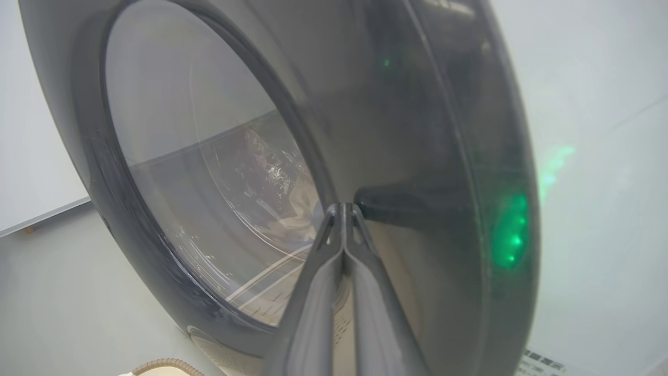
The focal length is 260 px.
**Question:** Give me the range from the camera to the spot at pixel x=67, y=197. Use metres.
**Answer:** That's 0.735 metres.

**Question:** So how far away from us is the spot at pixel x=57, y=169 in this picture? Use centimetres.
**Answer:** Maybe 69.4 centimetres.

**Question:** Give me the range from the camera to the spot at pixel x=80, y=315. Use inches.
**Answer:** Depth: 22.8 inches.

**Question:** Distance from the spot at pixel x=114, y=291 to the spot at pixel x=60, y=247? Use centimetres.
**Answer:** Straight line: 31.4 centimetres.

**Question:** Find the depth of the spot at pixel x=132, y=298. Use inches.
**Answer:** Estimated at 24.5 inches.

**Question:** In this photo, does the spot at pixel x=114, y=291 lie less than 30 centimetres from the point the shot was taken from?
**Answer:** no

